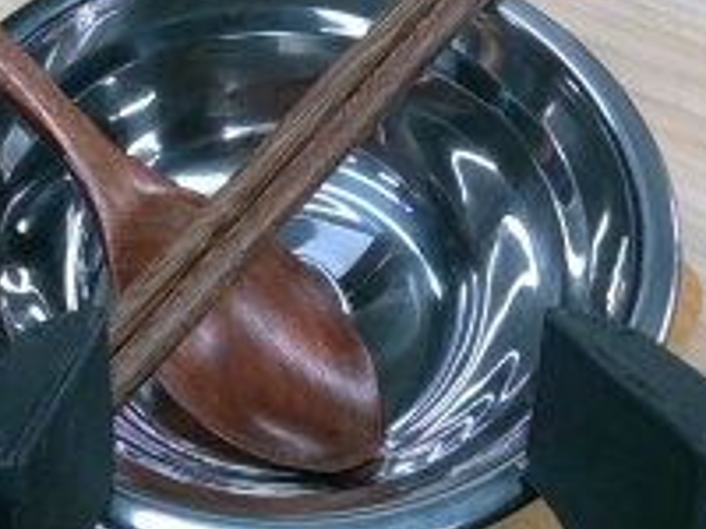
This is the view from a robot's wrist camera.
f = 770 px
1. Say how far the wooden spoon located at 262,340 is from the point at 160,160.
approximately 0.056 metres
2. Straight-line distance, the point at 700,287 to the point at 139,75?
approximately 0.137 metres
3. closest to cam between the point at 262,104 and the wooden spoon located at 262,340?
the wooden spoon located at 262,340
